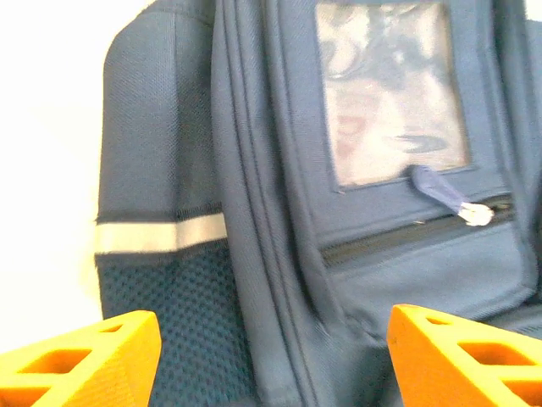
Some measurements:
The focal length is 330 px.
Question: In this photo, does pixel column 22, row 162 lie less than 2 inches from the point the shot was taken from?
Answer: no

Question: How much is the distance from pixel column 151, row 158 to pixel column 35, row 174? A rough figure will do. Spell it out.
Answer: two inches

Question: From pixel column 46, row 259, how far is pixel column 35, row 80? A rough figure will do. Spell it out.
Answer: three inches

Question: Give the depth of pixel column 35, row 80 relative to the camera. A rough figure will do. Spell it out.
Answer: six inches

Question: What's the distance from my viewpoint to pixel column 99, row 71? A rough figure will do. Spell it out.
Answer: six inches

